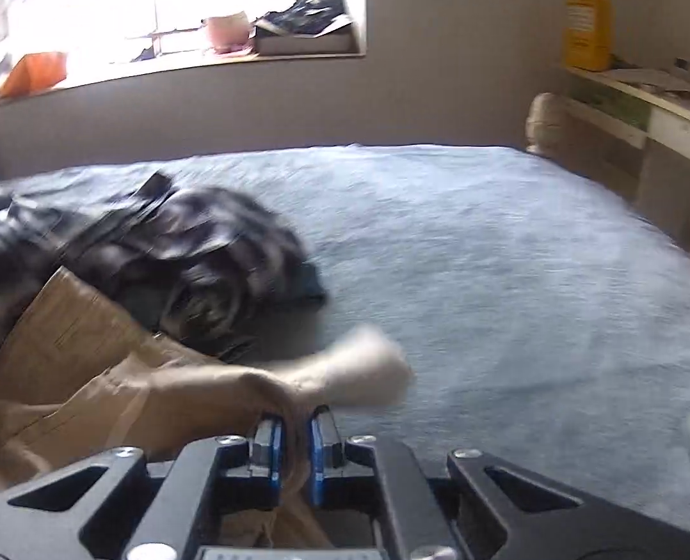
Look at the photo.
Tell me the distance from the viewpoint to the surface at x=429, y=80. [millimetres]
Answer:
Approximately 1417 millimetres
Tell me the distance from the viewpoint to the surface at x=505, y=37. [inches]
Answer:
Approximately 52.6 inches
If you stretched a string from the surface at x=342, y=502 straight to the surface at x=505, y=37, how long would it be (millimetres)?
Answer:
Approximately 1589 millimetres
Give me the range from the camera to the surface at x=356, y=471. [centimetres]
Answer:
Approximately 9.0 centimetres
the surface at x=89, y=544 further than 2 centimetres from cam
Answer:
Yep
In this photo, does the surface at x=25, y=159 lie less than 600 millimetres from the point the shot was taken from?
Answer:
Nope
